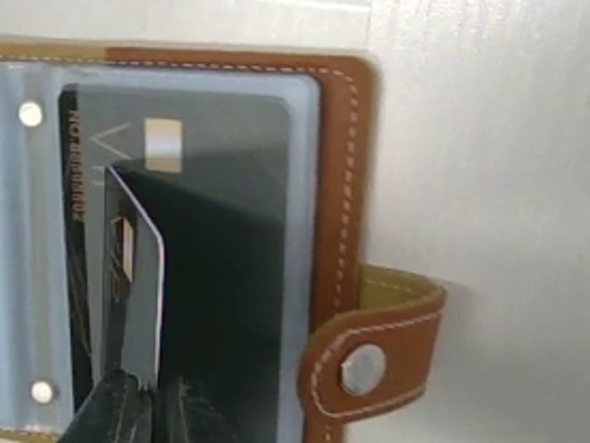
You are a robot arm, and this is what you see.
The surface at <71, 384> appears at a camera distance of 0.20 m.
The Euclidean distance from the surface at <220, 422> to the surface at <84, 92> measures 0.10 m.
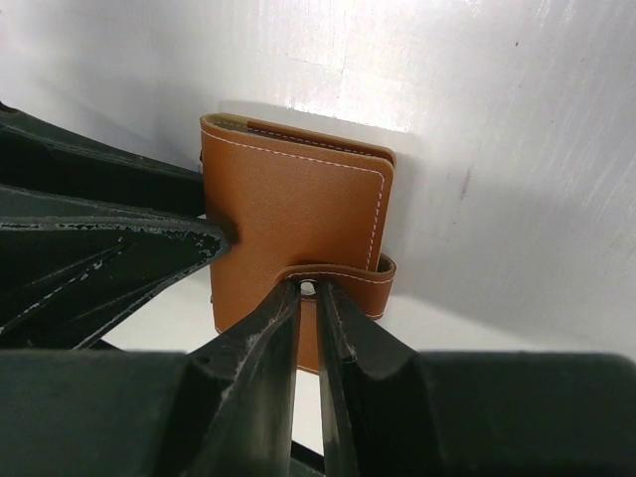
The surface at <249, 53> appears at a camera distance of 0.14 m.
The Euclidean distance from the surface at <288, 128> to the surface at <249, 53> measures 0.03 m.
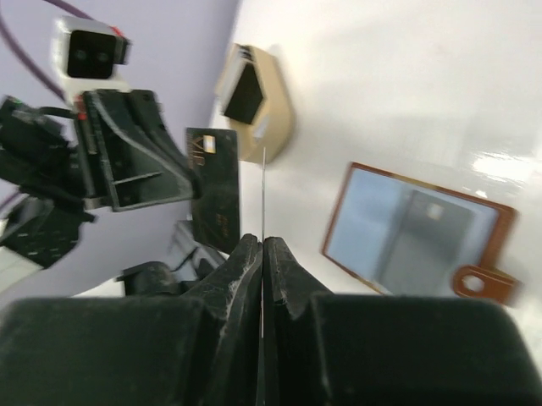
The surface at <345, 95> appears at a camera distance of 0.36 m.
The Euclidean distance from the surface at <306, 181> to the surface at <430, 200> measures 0.16 m.
